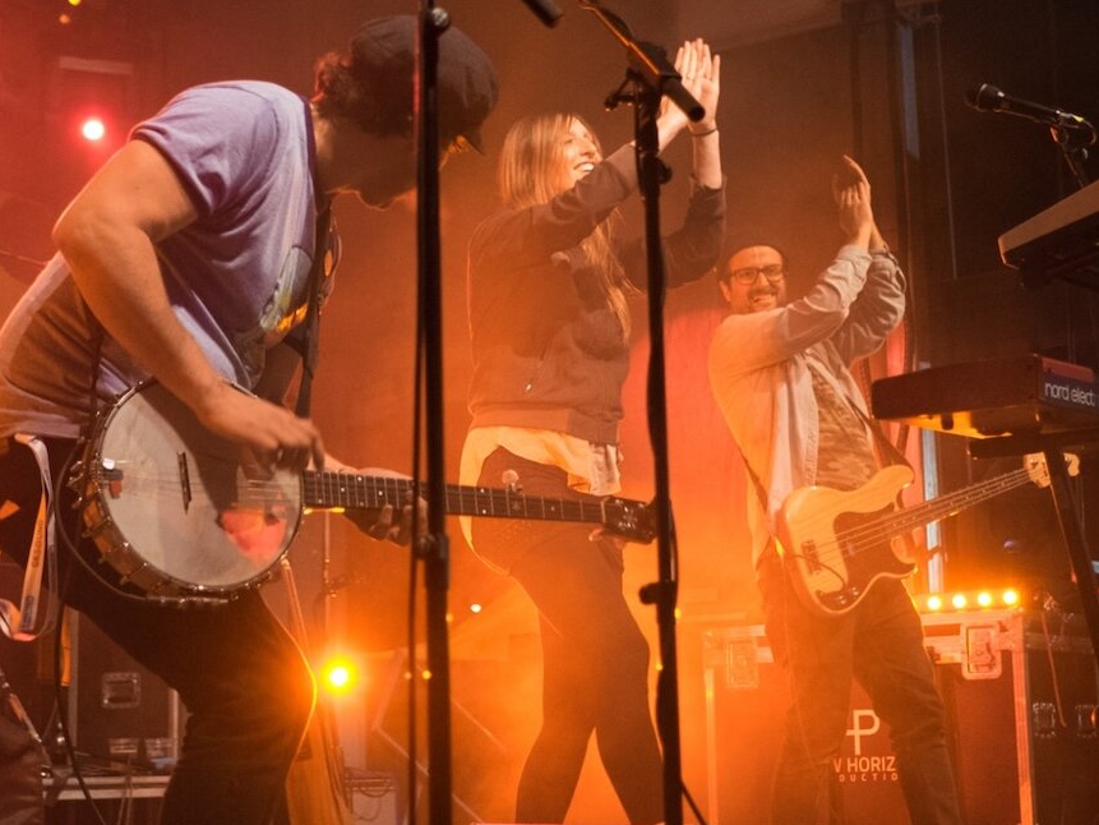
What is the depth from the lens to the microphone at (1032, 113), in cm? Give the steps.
Edges: (968, 92), (1096, 136)
True size parallel to the image plane ≈ 36.9 cm
Size in pixels = √((1096 - 968)² + (136 - 92)²) = 135 px
Focal length ≈ 1770 px
Distance = focal length · true size / size in pixels = 1770 · 36.9 / 135 = 483.8 cm
